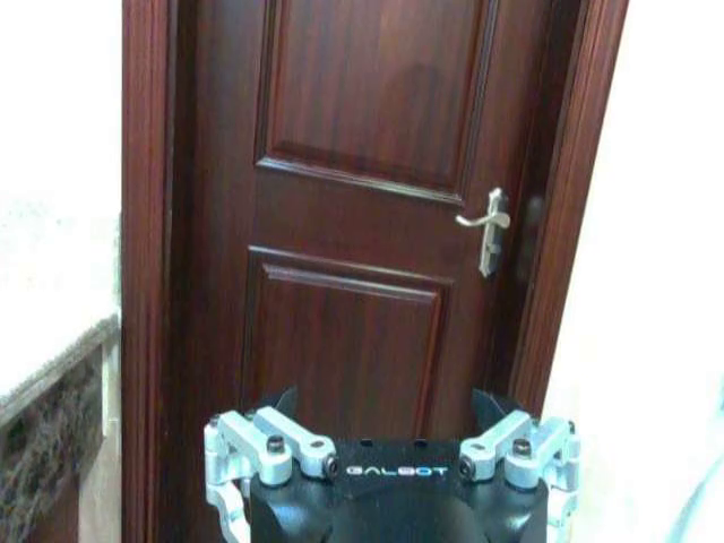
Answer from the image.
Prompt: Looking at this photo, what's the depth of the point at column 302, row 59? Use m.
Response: Approximately 0.672 metres.

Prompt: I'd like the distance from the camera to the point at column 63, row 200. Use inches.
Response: Estimated at 22.5 inches.

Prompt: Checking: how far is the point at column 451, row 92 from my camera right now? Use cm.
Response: Roughly 71.1 centimetres from the viewpoint.

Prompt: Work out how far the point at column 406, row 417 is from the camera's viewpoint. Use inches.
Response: 32.4 inches or so.

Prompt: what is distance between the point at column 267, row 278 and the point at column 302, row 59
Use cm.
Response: ~31.7 centimetres

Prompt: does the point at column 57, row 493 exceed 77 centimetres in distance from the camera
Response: nope

